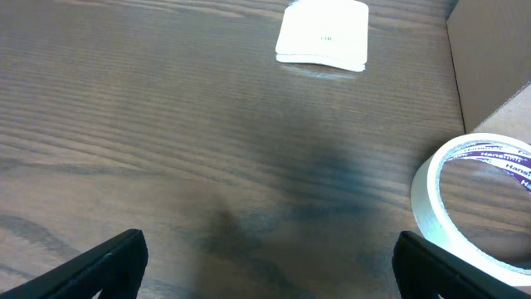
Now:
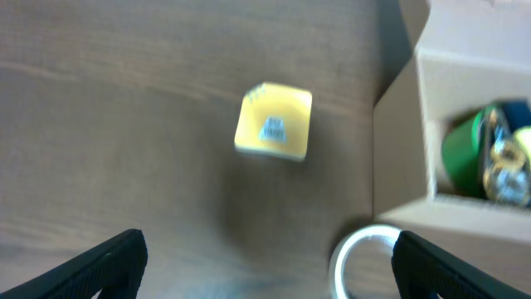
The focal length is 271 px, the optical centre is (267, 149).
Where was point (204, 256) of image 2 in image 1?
[237, 177]
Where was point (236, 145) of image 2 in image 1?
[277, 55]
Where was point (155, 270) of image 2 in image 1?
[173, 191]
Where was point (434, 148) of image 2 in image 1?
out of view
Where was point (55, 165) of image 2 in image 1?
[68, 81]
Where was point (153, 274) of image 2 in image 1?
[170, 196]
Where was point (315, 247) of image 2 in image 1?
[389, 169]
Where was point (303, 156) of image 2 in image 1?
[362, 67]
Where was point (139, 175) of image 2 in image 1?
[161, 90]
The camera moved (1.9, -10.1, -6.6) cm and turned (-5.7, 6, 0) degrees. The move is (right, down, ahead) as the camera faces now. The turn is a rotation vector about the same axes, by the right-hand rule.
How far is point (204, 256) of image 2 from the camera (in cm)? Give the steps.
In image 1: (237, 177)
Lens distortion: small
Corrected for the turn = (237, 177) rotated by (5.7, -6, 0) degrees = (208, 150)
Shift in y = 150 - 256 = -106 px
Pixels from centre = 150 - 149 = 1 px
Depth = (focal length · move down - pixels from centre · move ahead) / shift = (271 · (-10.1) - 1 · (-6.6)) / (-106) = (-2737.1 - (-6.6)) / (-106) = -2730.5 / (-106) = 25.8 cm
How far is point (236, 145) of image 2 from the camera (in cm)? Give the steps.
In image 1: (277, 55)
Lens distortion: small
Corrected for the turn = (277, 55) rotated by (5.7, -6, 0) degrees = (248, 23)
Shift in y = 23 - 145 = -122 px
Pixels from centre = 23 - 149 = -126 px
Depth = (focal length · move down - pixels from centre · move ahead) / shift = (271 · (-10.1) - (-126) · (-6.6)) / (-122) = (-2737.1 - 831.6) / (-122) = -3568.7 / (-122) = 29.3 cm
